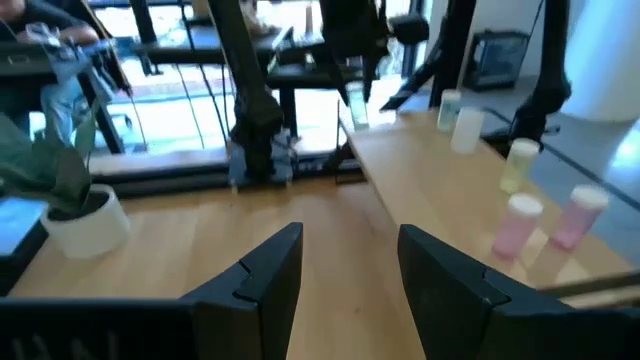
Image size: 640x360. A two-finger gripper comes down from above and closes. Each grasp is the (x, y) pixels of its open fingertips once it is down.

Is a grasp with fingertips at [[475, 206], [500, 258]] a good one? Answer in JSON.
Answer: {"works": false, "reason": "slips"}

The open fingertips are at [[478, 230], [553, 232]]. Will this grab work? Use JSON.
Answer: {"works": true}

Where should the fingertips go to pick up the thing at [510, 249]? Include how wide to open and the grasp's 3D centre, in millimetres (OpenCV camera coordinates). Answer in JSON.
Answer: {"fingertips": [[488, 218], [545, 240]], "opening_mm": 49, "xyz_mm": [178, 42, 296]}

